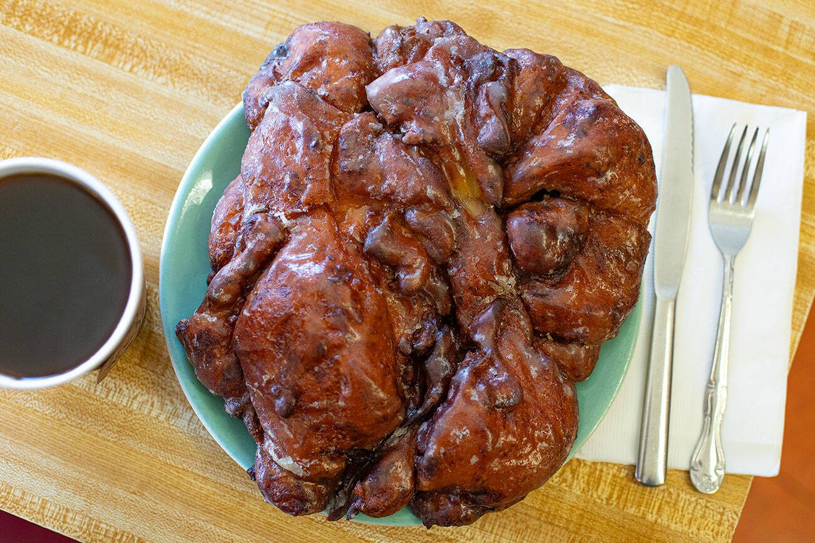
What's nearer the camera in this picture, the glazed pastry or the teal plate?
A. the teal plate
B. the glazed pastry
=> B
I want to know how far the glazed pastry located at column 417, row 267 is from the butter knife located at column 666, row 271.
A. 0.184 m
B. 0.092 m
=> A
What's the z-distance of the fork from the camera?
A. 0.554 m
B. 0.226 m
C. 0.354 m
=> A
